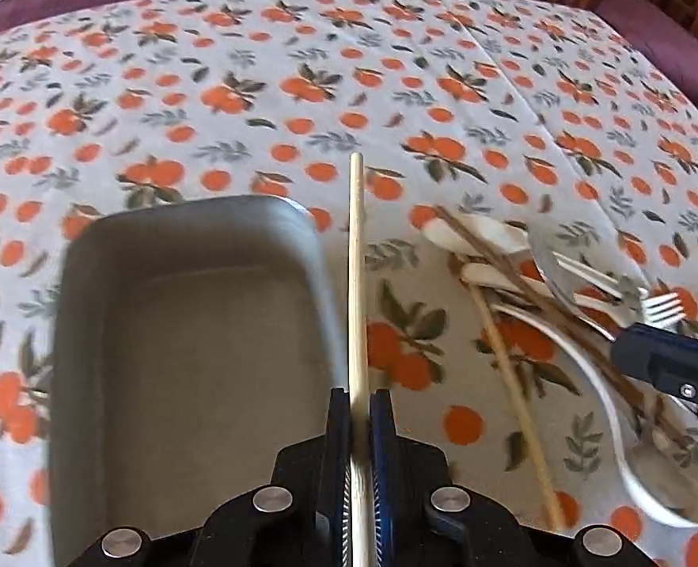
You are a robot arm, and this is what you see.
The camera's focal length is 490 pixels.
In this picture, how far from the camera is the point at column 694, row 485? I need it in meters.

about 0.198 m

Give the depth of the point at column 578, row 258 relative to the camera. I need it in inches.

about 11.9 in

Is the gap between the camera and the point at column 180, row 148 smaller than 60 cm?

yes

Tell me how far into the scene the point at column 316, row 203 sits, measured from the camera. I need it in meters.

about 0.308 m

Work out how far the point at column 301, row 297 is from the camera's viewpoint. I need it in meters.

about 0.261 m

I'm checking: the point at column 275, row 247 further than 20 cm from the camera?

yes

